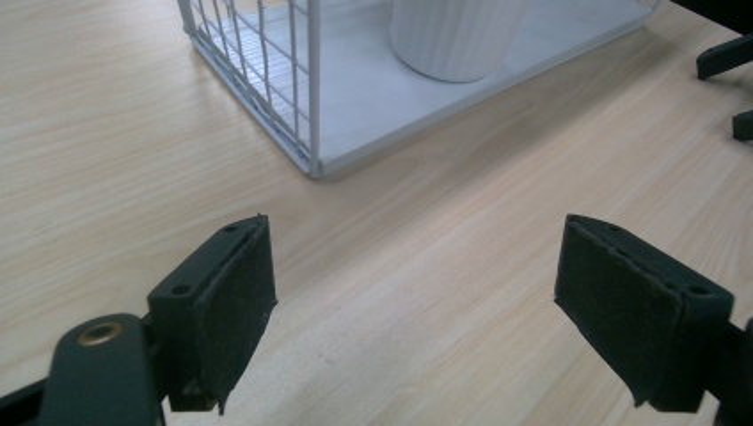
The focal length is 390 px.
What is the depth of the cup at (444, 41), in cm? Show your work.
Physical size: about 7.6 cm
Edges: (391, 41), (510, 41)
Size in pixels = 510 - 391 = 119 px
Distance from the camera = focal length * physical size / size in pixels = 390 * 7.6 / 119 = 24.9 cm
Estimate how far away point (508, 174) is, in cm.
23.5
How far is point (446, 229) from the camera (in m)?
0.204
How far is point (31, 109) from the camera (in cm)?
21.5
